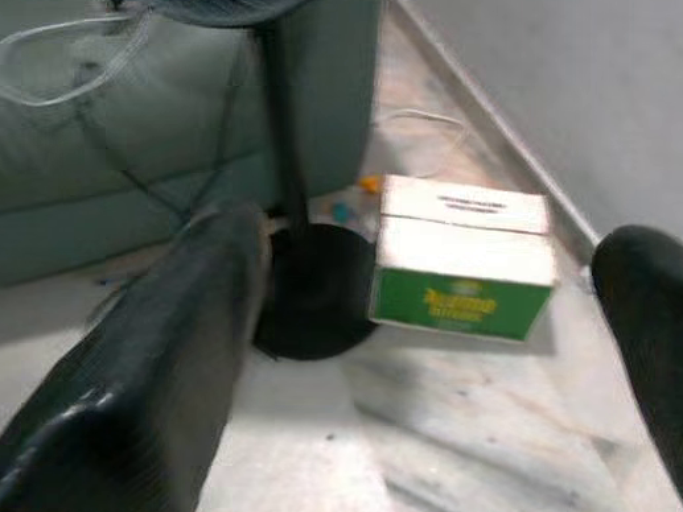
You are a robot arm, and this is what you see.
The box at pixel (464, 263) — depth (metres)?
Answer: Roughly 0.808 metres.
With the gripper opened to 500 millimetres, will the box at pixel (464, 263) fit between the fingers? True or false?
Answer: true
